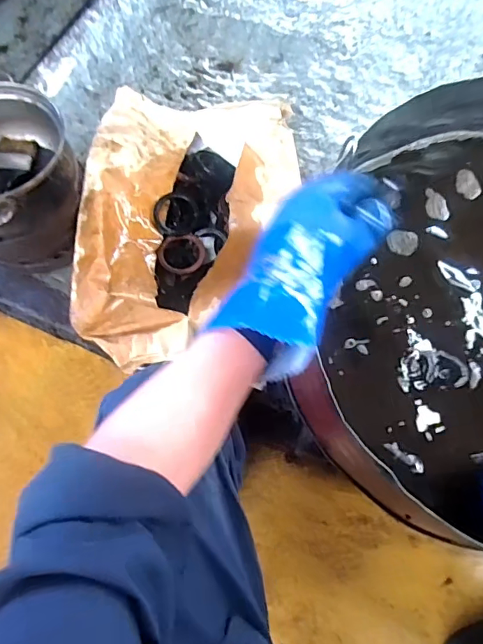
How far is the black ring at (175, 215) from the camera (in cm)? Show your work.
Edge pixels: (152, 215), (198, 215)
Actual size ≈ 8.8 cm
Size in pixels = 198 − 152 = 46 px
Focal length ≈ 490 px
Depth = focal length × actual size / size in pixels = 490 × 8.8 / 46 = 93.7 cm
